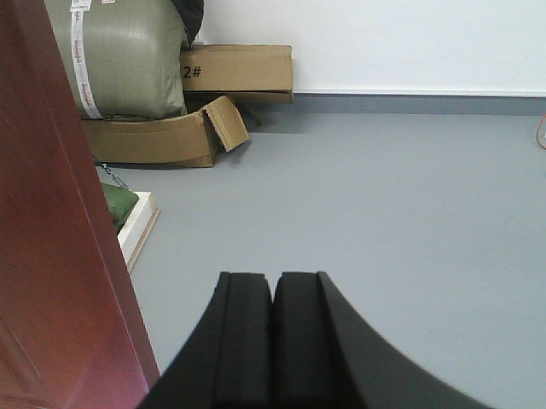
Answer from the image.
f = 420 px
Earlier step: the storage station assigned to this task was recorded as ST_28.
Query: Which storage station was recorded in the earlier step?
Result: Station ST_28.
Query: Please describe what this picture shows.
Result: The picture shows a grey floor beside a white wall, with cardboard boxes and a large green bundle at the upper left, a reddish-brown panel along the left edge, and dark gripper fingers at the bottom.
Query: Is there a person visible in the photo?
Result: No, there is not.
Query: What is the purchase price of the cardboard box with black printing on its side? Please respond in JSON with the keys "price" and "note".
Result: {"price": null, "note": "The price cannot be determined from the photo."}
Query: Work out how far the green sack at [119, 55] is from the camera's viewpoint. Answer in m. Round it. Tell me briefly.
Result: The z-distance from the camera to the green sack at [119, 55] is 1.6 m.
